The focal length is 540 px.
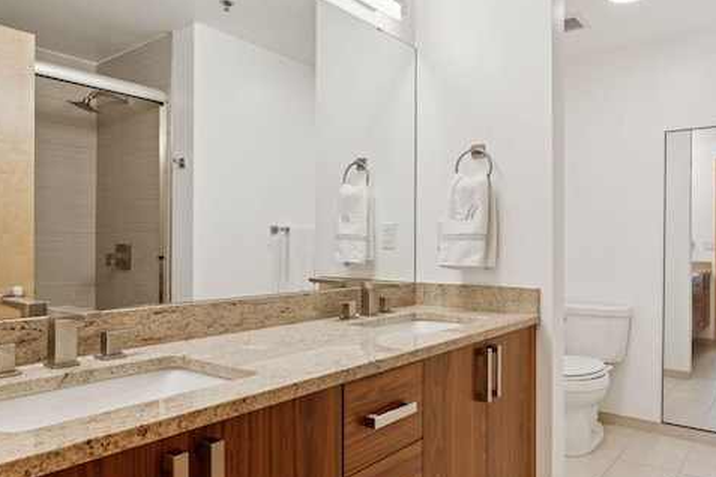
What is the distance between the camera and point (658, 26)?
2.84 metres

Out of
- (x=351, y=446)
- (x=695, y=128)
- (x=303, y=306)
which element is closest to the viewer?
(x=351, y=446)

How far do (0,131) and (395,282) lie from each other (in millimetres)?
1435

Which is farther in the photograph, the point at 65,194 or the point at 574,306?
the point at 574,306

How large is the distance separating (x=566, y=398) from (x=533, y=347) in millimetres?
883

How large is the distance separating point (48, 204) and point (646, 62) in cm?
311

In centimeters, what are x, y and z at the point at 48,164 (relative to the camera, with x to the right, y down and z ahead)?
(-68, -16, 126)

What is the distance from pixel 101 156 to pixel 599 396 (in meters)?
2.46

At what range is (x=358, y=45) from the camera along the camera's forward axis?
6.92 feet

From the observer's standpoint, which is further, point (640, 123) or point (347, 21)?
point (640, 123)

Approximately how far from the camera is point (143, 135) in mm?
1455

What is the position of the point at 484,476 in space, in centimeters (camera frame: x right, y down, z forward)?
(38, 72, 160)

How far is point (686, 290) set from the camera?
2.92m

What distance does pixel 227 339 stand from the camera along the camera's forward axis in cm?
152

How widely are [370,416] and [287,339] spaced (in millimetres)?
405

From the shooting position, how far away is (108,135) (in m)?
1.37

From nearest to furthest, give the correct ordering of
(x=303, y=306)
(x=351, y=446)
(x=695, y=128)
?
(x=351, y=446)
(x=303, y=306)
(x=695, y=128)

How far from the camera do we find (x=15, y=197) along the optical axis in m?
1.21

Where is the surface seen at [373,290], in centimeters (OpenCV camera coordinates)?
(6, 19, 200)

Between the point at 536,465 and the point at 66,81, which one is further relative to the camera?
the point at 536,465

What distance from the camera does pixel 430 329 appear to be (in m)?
2.01

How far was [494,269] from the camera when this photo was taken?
6.65ft

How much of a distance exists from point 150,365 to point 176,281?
31 cm
